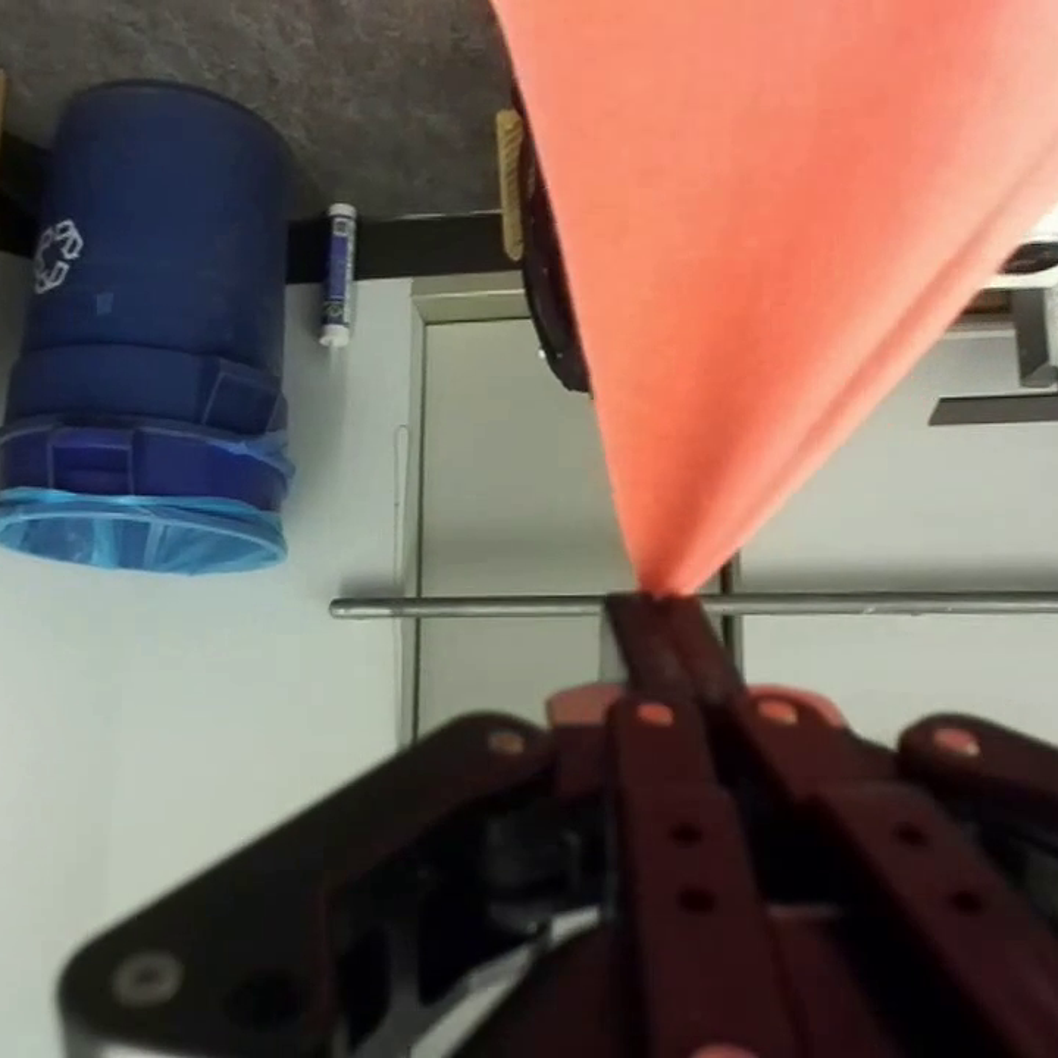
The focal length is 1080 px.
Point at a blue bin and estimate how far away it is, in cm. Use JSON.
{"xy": [147, 324], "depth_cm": 214.7}
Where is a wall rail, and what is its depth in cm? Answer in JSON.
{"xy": [970, 603], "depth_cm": 218.7}
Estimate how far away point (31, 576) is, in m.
2.403
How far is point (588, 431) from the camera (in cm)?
263.0
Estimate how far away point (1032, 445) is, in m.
2.263
